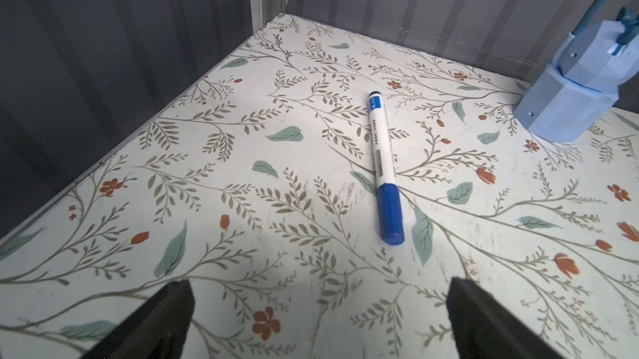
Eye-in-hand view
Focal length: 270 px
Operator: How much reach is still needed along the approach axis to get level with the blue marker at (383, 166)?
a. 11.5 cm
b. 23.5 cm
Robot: a.
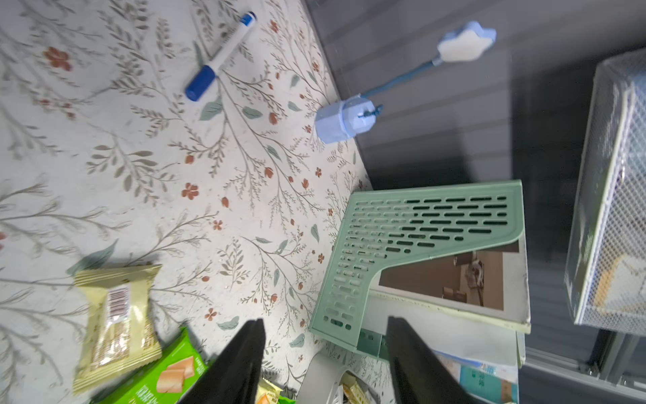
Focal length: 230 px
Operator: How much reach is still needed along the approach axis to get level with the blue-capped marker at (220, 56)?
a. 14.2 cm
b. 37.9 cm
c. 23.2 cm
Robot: c.
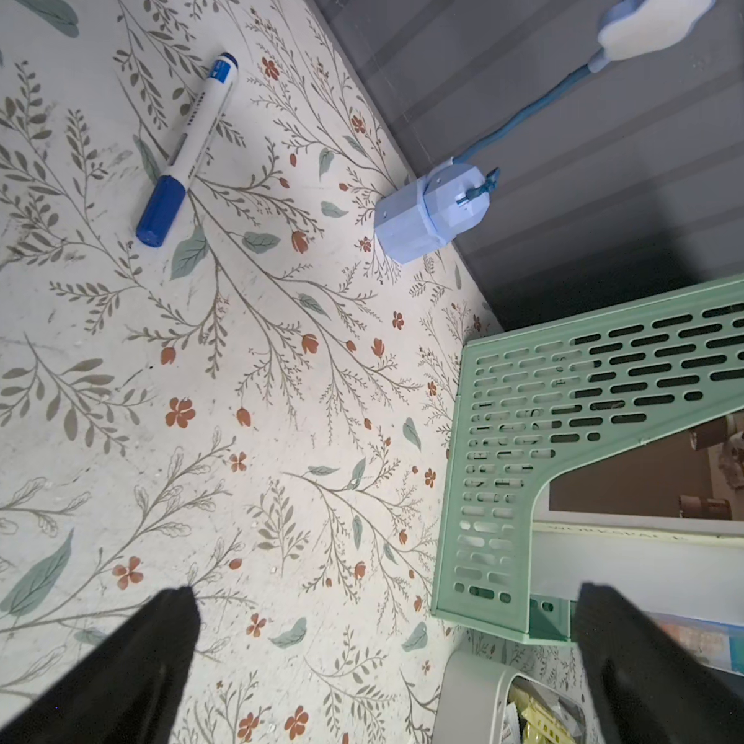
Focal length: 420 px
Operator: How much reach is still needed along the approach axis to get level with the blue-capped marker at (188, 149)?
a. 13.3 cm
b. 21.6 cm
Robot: b.
